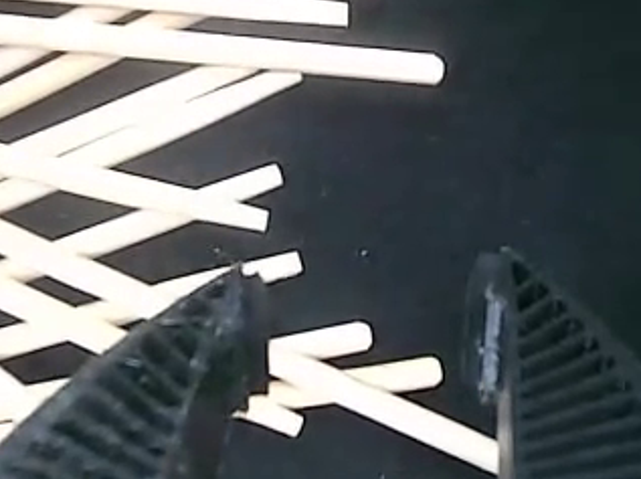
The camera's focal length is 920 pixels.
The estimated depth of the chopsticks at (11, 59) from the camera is 170 mm.
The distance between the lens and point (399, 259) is 178 mm.
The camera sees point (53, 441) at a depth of 99 mm.
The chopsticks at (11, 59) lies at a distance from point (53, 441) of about 94 mm.
